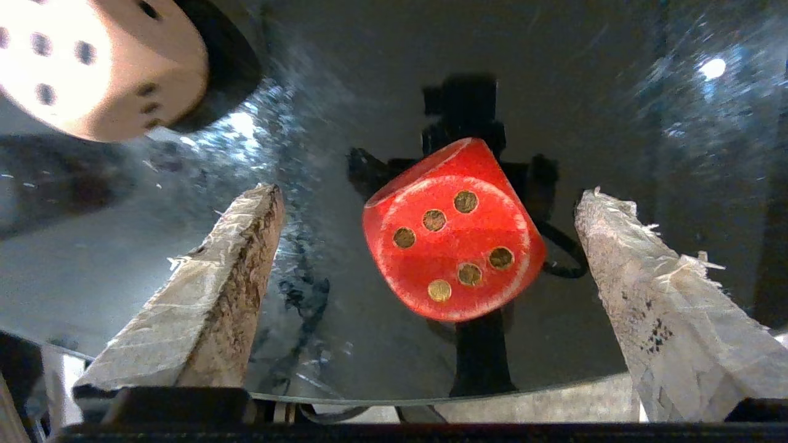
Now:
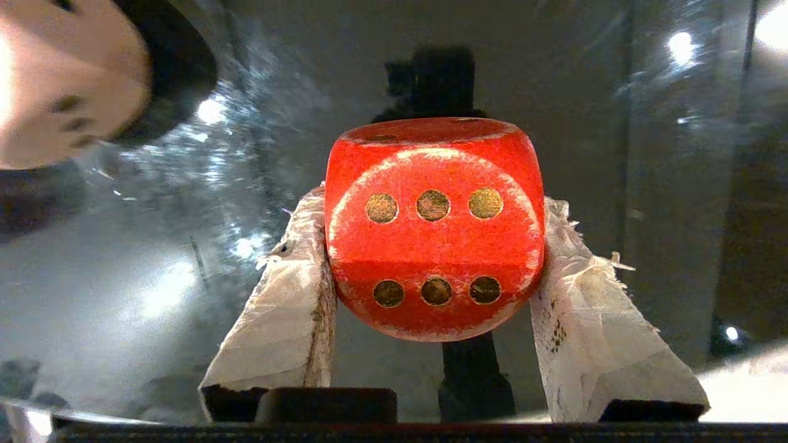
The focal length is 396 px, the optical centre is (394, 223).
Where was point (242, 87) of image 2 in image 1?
[282, 83]
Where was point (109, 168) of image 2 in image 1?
[168, 149]
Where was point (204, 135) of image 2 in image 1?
[248, 123]
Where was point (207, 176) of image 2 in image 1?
[247, 158]
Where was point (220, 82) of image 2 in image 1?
[264, 79]
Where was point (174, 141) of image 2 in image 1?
[223, 127]
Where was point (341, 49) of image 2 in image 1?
[365, 54]
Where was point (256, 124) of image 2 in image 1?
[291, 115]
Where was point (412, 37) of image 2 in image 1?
[426, 45]
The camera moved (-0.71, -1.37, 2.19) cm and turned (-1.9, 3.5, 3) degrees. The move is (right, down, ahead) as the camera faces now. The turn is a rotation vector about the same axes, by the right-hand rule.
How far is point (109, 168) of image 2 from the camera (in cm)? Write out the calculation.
In image 1: (168, 149)
Lens distortion: small
Corrected for the turn = (168, 149) rotated by (1.9, -3.5, -3) degrees = (129, 145)
Disparity in y = 145 − 168 = -23 px
Pixels from centre = 145 − 223 = -78 px
Depth = (focal length × move down − pixels from centre × move ahead) ÷ disparity = (396 × (-1.37) − (-78) × 2.19) ÷ (-23) = (-542.52 − (-170.82)) ÷ (-23) = -371.7 ÷ (-23) = 16.2 cm
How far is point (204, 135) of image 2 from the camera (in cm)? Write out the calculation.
In image 1: (248, 123)
Lens distortion: small
Corrected for the turn = (248, 123) rotated by (1.9, -3.5, -3) degrees = (213, 115)
Disparity in y = 115 − 135 = -20 px
Pixels from centre = 115 − 223 = -108 px
Depth = (focal length × move down − pixels from centre × move ahead) ÷ disparity = (396 × (-1.37) − (-108) × 2.19) ÷ (-20) = (-542.52 − (-236.52)) ÷ (-20) = -306 ÷ (-20) = 15.3 cm
